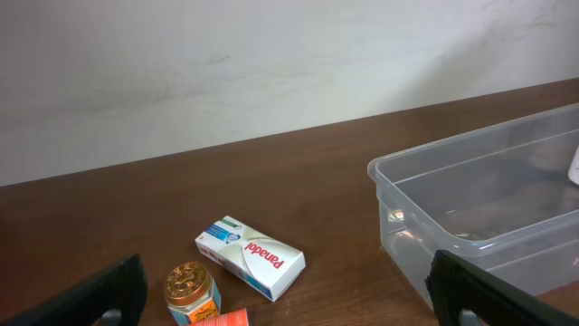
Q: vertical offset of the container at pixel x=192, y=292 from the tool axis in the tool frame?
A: down: 12.7cm
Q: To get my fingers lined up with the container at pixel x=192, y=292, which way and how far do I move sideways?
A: left: 7.9cm
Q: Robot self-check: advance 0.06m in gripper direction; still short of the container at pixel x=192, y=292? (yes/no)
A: yes
